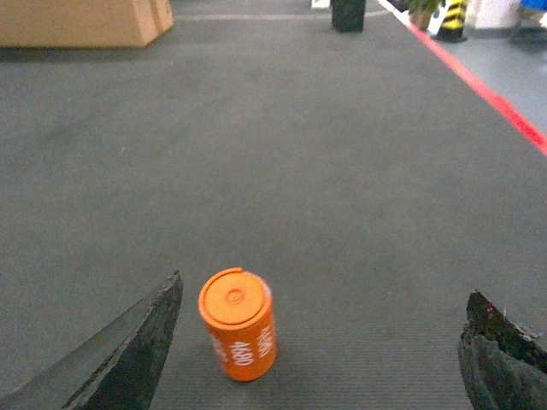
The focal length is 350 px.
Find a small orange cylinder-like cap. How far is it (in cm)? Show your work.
Location: (234, 303)
Edges: (210, 335), (272, 312)
Size in pixels = sqrt((272 - 210)^2 + (335 - 312)^2) = 66 px
True size ≈ 4.0 cm
Distance = focal length * true size / size in pixels = 350 * 4.0 / 66 = 21.2 cm
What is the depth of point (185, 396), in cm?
24.7
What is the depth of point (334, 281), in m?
0.322
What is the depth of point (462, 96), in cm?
66.1
